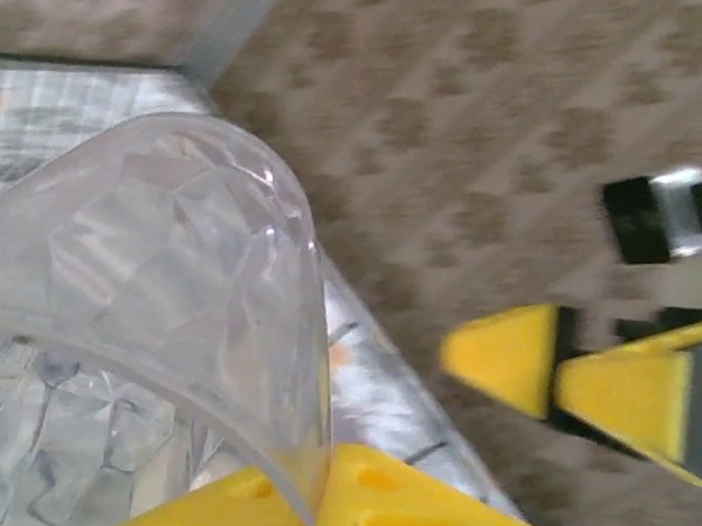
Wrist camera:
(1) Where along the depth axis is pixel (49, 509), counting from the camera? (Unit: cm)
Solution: 11.4
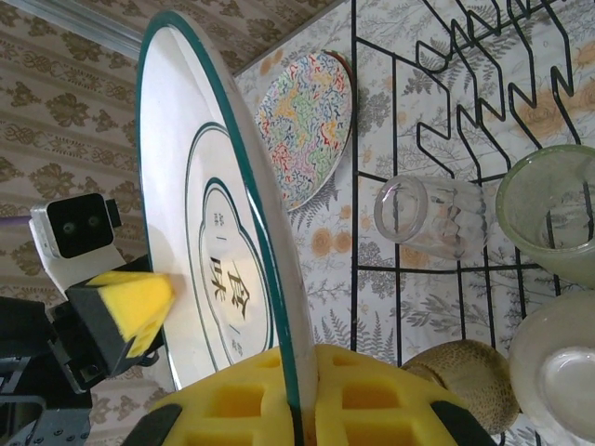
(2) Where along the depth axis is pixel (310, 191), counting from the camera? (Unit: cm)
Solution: 51.6
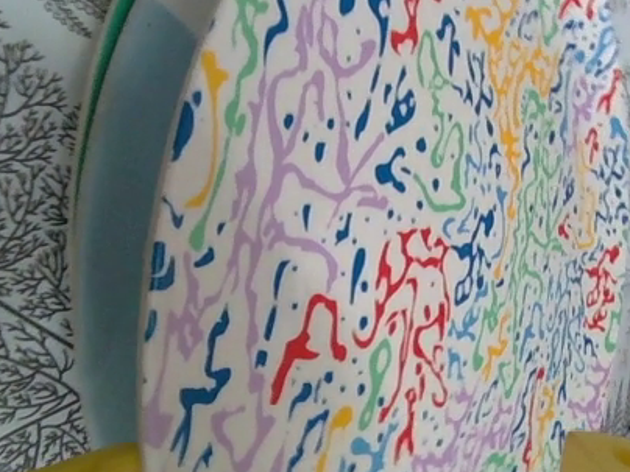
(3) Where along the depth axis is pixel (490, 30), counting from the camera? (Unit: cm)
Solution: 18.0
